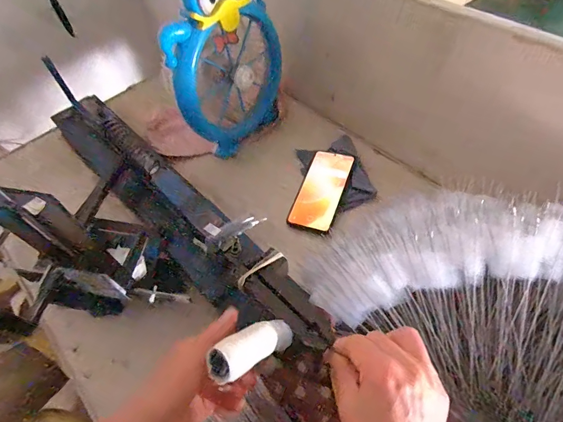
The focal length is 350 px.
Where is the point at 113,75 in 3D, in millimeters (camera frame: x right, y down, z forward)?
(-552, -444, 1155)

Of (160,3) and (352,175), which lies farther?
(160,3)

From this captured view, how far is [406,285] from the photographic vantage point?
0.39 metres

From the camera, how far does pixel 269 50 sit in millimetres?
640

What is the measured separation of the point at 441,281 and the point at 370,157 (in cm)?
34.4

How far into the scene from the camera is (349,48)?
0.67 m

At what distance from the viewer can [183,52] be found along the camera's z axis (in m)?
0.53

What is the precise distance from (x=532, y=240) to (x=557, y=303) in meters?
0.09

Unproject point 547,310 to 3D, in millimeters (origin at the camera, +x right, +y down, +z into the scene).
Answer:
(280, 105, 369)

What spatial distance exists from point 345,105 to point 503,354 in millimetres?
517

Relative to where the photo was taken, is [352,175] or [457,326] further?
[352,175]

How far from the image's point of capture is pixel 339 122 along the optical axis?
29.27 inches

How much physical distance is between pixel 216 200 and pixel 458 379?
49.9 centimetres

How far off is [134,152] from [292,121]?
1.034 feet

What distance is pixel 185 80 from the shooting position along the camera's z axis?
1.789 ft

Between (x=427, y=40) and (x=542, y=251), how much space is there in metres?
0.46

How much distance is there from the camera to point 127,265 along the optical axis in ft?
1.44

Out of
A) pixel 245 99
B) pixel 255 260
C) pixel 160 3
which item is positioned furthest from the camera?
pixel 160 3

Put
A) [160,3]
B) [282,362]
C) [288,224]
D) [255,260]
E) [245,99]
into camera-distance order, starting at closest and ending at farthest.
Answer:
1. [255,260]
2. [282,362]
3. [288,224]
4. [245,99]
5. [160,3]

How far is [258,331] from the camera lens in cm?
26.5

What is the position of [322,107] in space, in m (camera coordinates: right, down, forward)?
(0.085, -0.214, 0.730)

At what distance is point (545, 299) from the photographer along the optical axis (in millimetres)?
368

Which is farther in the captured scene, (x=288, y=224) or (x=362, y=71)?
(x=362, y=71)
